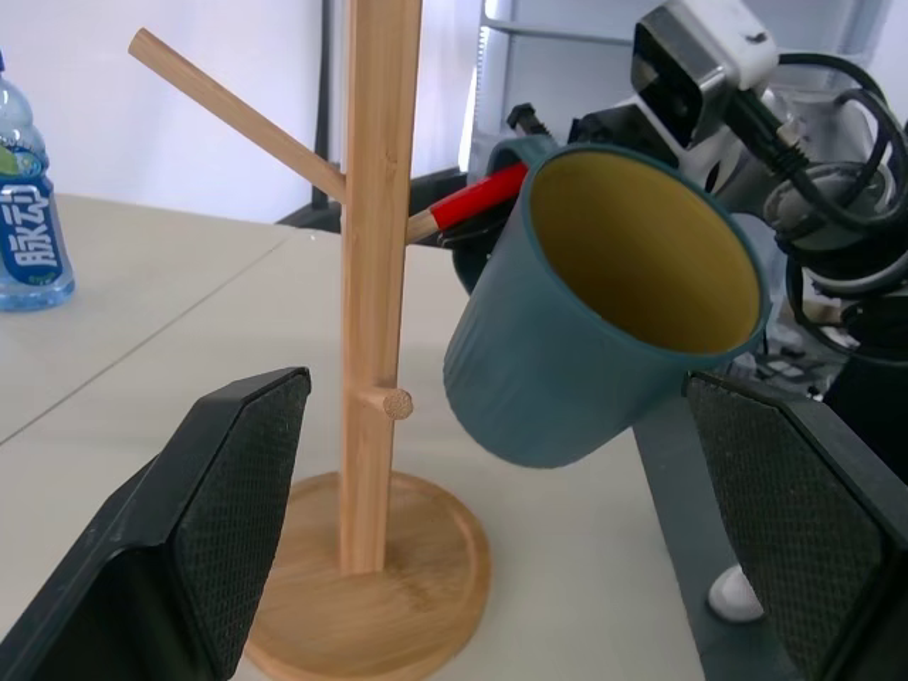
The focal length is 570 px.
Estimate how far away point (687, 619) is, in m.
0.281
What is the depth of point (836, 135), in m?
0.295
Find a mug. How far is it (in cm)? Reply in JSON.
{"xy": [603, 344], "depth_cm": 15.0}
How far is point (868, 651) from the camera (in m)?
0.063
